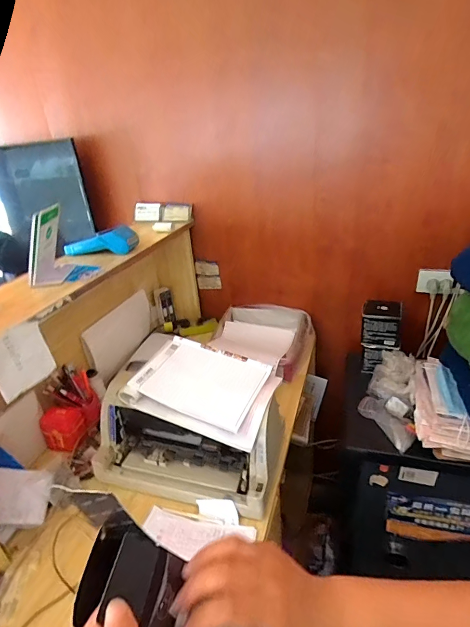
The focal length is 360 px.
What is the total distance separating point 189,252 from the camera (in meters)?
1.259

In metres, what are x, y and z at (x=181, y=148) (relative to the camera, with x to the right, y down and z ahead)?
(-0.169, -0.519, 1.143)

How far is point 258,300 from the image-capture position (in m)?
1.301

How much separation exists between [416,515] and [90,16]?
1.577 metres

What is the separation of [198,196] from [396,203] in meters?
0.613

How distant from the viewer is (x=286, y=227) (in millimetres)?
1163

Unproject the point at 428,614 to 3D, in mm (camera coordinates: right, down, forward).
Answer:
(165, 257, 310)

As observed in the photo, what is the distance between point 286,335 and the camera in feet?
3.786

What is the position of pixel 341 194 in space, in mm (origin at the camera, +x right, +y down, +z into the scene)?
(300, -337, 1026)

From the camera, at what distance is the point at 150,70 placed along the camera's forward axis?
103.7 cm

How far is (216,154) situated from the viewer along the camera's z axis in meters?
1.132

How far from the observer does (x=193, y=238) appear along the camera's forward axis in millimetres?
1259

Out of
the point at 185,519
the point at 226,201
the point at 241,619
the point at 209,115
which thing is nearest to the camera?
the point at 241,619

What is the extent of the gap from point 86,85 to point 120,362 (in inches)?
35.04

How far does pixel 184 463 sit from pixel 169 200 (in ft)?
2.837

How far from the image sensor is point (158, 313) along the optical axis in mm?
1304

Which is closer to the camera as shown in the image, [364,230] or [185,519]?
[185,519]

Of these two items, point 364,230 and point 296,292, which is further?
point 296,292

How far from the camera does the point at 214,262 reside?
127.5cm

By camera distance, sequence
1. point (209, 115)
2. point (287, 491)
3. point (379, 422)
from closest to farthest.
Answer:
point (379, 422) < point (209, 115) < point (287, 491)

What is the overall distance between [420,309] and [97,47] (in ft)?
4.071

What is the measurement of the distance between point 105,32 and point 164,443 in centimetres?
114.7
